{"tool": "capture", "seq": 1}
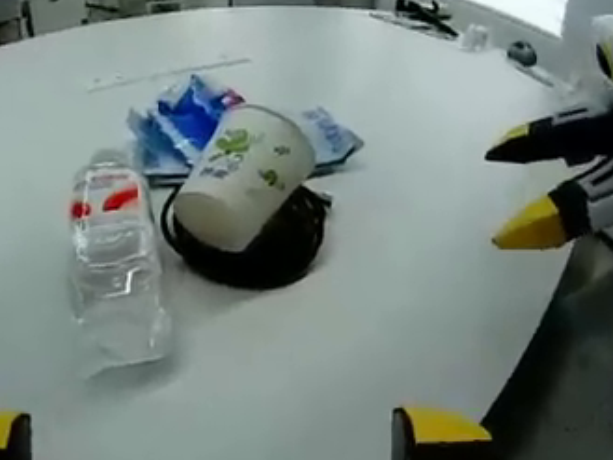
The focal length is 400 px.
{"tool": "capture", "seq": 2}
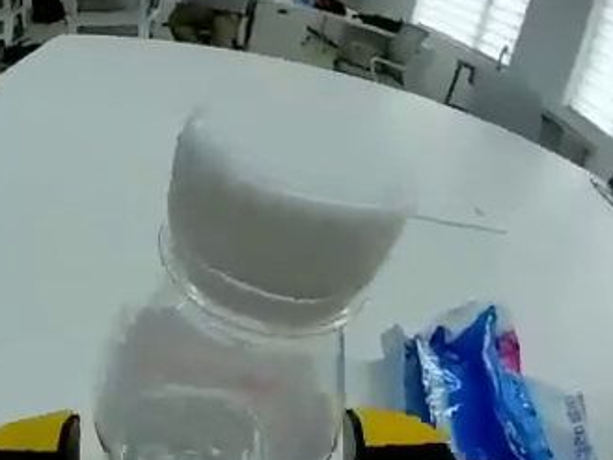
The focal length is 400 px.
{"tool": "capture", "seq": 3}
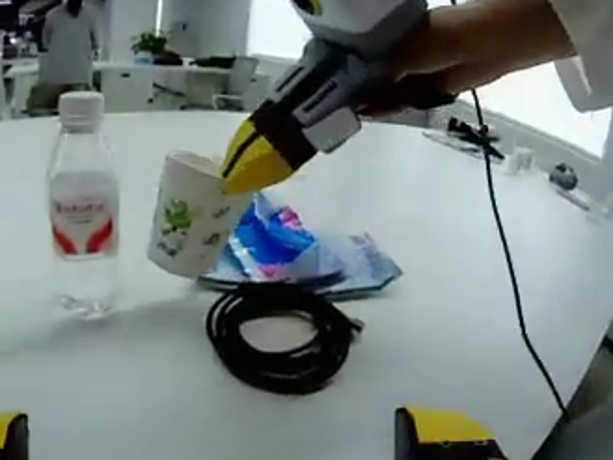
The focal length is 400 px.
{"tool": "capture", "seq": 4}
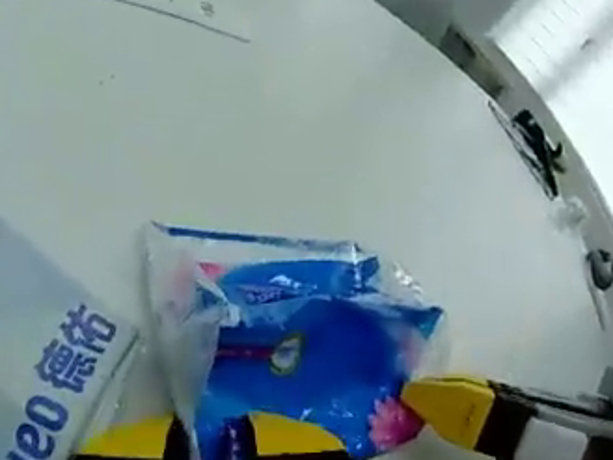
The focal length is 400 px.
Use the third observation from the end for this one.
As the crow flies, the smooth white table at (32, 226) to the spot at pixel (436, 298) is 338 mm.
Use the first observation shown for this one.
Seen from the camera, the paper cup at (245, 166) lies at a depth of 226 mm.
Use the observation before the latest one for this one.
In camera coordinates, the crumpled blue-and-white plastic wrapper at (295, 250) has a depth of 384 mm.
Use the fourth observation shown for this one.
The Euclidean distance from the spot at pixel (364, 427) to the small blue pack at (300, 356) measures 51 mm.
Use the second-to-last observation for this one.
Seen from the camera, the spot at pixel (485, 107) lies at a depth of 2415 mm.
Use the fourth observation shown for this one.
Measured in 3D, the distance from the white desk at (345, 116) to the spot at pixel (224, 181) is 172 mm.
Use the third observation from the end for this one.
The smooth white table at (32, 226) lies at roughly 244 mm from the camera.
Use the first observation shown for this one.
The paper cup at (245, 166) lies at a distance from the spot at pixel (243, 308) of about 84 mm.
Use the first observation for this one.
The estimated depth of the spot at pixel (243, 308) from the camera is 232 mm.
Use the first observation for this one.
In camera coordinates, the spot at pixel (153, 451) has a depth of 154 mm.
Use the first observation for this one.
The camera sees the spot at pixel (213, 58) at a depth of 623 mm.
